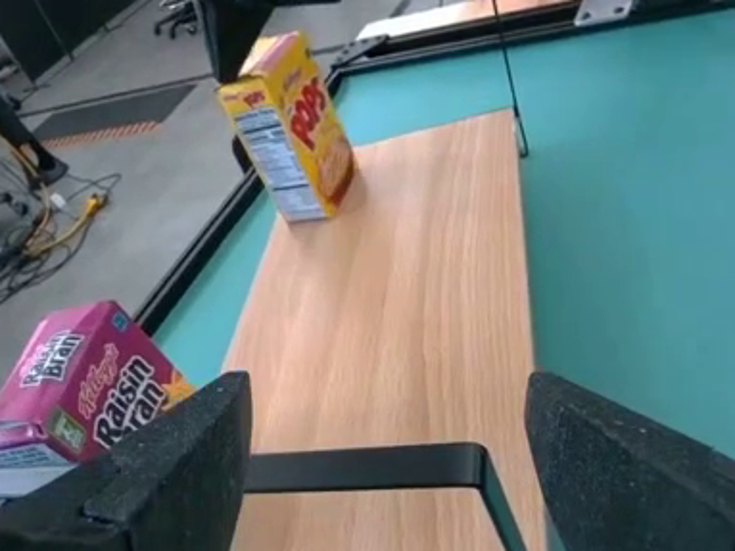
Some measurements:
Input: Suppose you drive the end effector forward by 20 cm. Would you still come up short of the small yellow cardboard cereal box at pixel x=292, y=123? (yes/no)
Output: Yes
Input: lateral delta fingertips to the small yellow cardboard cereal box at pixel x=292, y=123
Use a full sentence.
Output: With respect to the gripper tips, the lateral displacement of the small yellow cardboard cereal box at pixel x=292, y=123 is 4.1 cm left.
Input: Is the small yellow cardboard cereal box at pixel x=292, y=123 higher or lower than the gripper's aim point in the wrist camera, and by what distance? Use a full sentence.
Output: In the gripper frame, the vertical correction needed to align with the small yellow cardboard cereal box at pixel x=292, y=123 is 1.6 cm up.
